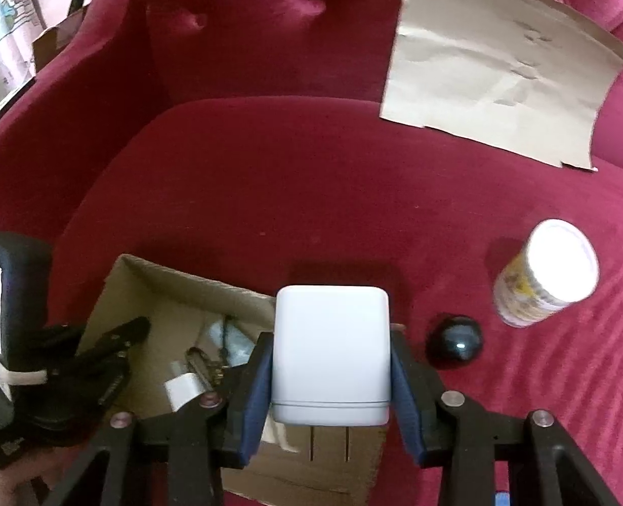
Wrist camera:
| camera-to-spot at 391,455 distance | 0.182 metres. |
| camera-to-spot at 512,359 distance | 0.202 metres. |
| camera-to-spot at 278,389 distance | 0.096 metres. |
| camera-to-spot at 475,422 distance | 0.060 metres. |
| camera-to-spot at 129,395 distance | 0.213 metres. |
